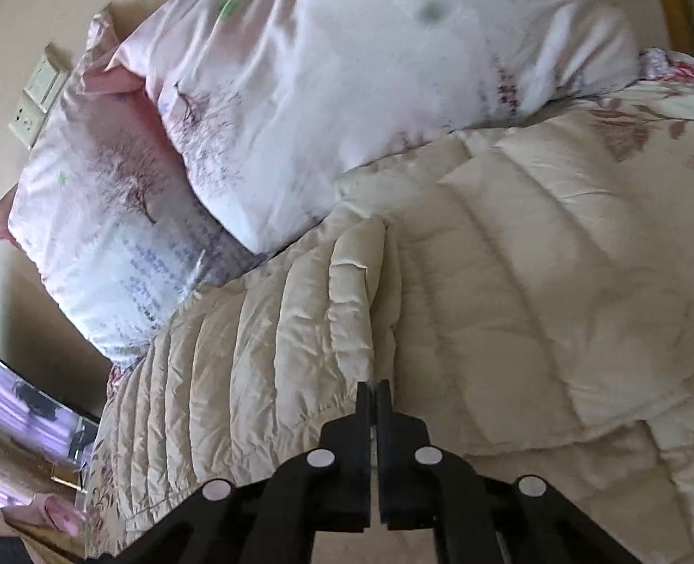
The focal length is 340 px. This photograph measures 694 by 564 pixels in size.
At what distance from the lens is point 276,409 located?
16.2cm

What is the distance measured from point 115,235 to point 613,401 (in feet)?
1.619

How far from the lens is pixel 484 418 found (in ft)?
0.405

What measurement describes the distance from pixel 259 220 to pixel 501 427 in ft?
0.940

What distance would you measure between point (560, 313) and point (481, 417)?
0.056m

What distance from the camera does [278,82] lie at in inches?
9.94

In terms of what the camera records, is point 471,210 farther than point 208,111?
No

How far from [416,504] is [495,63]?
0.291 meters

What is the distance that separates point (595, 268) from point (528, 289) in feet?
0.112

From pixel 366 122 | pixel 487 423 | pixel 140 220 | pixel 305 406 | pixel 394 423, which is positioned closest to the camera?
pixel 394 423

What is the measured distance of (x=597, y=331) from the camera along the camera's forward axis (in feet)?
0.345

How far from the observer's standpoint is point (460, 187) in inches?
8.37

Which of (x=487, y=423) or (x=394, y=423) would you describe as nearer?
(x=394, y=423)

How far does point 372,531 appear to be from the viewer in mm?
121

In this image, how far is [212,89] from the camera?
275 mm

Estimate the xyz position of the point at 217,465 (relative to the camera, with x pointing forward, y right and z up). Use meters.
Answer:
(0.168, -0.080, -0.108)

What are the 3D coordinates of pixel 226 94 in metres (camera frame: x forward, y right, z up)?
(0.272, -0.119, 0.183)

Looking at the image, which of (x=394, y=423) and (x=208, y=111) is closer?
(x=394, y=423)

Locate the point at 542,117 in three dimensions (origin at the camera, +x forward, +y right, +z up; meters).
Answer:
(0.259, 0.186, 0.167)

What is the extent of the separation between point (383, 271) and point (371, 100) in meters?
0.152

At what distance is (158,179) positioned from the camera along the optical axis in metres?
0.341

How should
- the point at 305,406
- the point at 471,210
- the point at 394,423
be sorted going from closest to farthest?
the point at 394,423 → the point at 305,406 → the point at 471,210

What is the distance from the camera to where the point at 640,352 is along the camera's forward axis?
0.292 feet
